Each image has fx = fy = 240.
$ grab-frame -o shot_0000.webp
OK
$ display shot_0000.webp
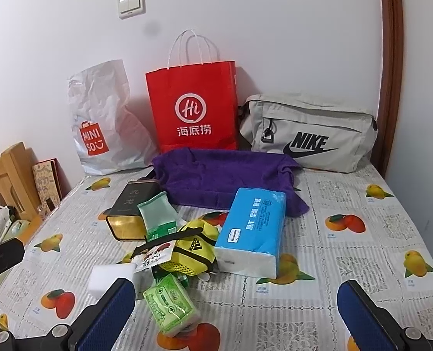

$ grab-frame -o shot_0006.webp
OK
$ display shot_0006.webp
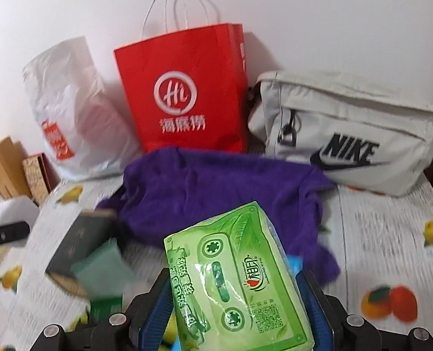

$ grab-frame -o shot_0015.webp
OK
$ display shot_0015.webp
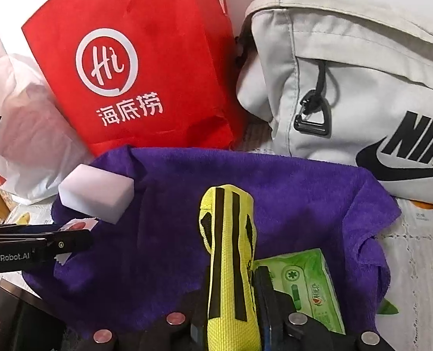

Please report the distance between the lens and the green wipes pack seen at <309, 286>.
Approx. 13.3cm

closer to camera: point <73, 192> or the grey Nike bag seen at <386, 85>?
The grey Nike bag seen at <386, 85>

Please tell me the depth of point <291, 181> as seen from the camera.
Approx. 21.5cm

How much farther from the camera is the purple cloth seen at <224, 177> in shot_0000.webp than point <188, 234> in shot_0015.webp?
36.7cm

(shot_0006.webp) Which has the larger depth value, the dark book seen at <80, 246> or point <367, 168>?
Point <367, 168>

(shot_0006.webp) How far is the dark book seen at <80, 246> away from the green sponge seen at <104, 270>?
Approx. 5.4cm

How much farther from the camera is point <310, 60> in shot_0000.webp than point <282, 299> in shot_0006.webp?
55.4cm

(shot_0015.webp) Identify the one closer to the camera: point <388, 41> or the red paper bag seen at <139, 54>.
Point <388, 41>

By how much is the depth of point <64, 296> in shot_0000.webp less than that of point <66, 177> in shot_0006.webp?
22.7cm

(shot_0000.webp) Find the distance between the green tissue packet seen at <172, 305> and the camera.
Approx. 26.3cm

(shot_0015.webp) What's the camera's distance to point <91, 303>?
Approx. 18.0cm

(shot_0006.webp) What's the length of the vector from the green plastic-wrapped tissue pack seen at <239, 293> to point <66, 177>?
Approx. 60.9cm

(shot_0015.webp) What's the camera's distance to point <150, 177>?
Approx. 28.3cm

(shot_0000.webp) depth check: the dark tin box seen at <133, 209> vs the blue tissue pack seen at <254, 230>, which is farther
The dark tin box

